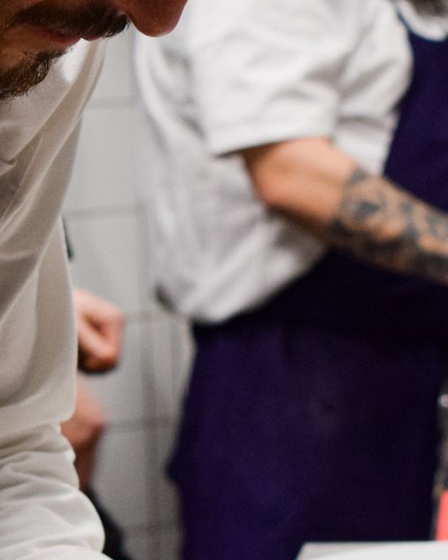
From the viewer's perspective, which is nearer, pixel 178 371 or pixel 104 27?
pixel 104 27

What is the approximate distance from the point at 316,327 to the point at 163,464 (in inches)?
38.7

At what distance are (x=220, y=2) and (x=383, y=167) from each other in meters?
0.42

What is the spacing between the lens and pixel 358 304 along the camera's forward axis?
9.51 ft

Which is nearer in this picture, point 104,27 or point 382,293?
point 104,27

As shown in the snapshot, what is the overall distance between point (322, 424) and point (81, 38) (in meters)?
2.07

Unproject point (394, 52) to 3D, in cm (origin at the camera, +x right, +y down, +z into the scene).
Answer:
(30, -40, 287)

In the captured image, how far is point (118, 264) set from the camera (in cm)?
372

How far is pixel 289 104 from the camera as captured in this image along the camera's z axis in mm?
2728

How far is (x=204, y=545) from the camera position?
120 inches

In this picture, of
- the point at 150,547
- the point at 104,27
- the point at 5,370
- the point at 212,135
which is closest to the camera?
the point at 104,27

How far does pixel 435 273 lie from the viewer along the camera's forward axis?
2.77 m

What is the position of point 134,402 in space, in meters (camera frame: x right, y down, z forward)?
(-0.21, 0.29, 3.78)

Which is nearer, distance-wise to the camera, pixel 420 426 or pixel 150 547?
pixel 420 426

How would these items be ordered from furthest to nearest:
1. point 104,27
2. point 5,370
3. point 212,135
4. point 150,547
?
point 150,547 > point 212,135 > point 5,370 > point 104,27

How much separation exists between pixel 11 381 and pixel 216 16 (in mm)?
1620

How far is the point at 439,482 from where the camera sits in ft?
6.09

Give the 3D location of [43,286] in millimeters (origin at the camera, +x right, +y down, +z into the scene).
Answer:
(-144, 5, 1264)

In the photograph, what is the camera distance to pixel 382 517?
2992mm

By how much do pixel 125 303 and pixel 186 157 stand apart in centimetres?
86

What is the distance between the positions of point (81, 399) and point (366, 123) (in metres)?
0.83

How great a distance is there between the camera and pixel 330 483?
2984 mm

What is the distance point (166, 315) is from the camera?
3.78 meters
